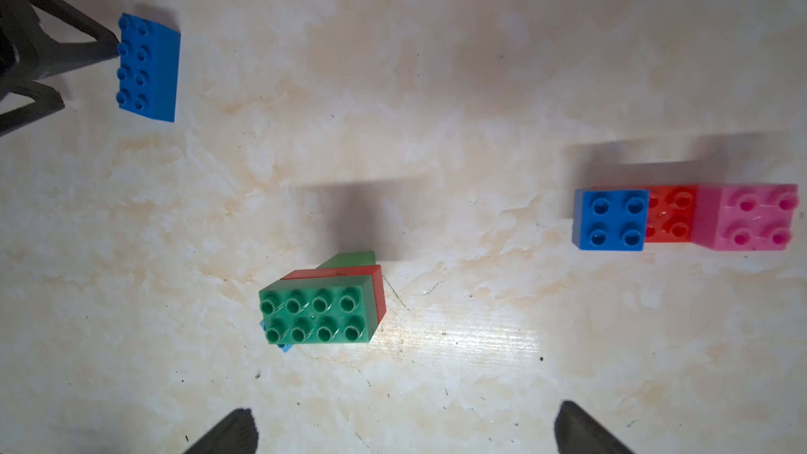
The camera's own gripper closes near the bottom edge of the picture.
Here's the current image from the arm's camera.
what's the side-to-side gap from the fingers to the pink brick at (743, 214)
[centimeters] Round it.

17 centimetres to the right

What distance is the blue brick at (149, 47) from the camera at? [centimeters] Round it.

23 centimetres

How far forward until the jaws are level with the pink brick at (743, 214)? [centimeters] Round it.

9 centimetres

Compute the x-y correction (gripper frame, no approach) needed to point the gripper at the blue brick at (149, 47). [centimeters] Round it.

19 centimetres to the left, 11 centimetres up

